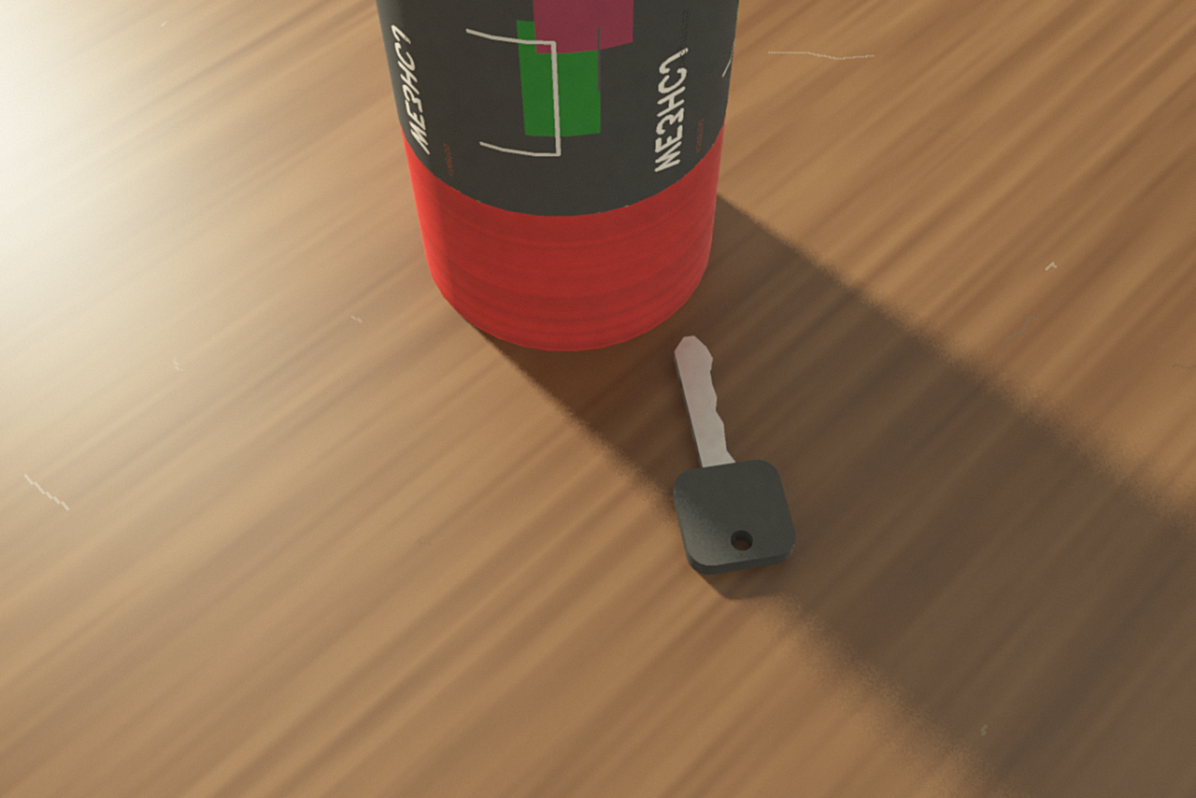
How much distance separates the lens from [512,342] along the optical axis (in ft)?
0.79

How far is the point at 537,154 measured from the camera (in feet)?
0.64

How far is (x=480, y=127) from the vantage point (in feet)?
0.63

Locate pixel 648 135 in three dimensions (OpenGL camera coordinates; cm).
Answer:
(0.8, 4.2, -19.7)

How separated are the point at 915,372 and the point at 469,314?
0.288 feet

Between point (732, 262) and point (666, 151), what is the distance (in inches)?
2.14

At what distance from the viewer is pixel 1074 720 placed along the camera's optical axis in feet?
0.66

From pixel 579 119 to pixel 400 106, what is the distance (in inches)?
1.50

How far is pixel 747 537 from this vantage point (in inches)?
8.55

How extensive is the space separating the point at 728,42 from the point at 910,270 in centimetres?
7.4

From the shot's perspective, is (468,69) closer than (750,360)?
Yes

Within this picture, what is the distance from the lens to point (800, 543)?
0.22 m

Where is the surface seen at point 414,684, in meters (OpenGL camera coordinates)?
(-0.031, -0.048, -0.205)

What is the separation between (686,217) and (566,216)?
0.088ft

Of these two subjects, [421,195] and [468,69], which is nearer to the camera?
[468,69]

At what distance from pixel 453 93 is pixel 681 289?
2.74 inches

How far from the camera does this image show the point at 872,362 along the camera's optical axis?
239 mm

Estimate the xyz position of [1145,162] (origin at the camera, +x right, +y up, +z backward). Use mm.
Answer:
(119, 52, -267)

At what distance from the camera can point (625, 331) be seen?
0.24 metres

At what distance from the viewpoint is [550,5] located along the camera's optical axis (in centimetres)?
17.0

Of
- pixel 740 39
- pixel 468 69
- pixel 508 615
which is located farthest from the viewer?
pixel 740 39

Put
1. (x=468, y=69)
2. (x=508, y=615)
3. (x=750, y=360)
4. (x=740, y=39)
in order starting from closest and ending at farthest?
(x=468, y=69) < (x=508, y=615) < (x=750, y=360) < (x=740, y=39)

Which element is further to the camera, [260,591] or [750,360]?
[750,360]
